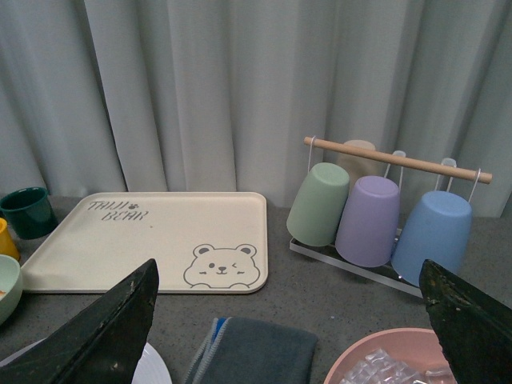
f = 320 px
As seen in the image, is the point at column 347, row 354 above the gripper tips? No
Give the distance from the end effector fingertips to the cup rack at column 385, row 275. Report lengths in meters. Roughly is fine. 0.43 meters
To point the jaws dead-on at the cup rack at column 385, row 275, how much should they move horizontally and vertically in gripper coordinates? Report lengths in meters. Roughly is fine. Right: 0.18 meters / down: 0.27 meters
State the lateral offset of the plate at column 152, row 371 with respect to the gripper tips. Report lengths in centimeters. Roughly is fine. Left: 12 centimeters
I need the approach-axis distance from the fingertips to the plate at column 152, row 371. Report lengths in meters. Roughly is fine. 0.12 meters
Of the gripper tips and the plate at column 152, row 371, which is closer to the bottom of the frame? The plate at column 152, row 371
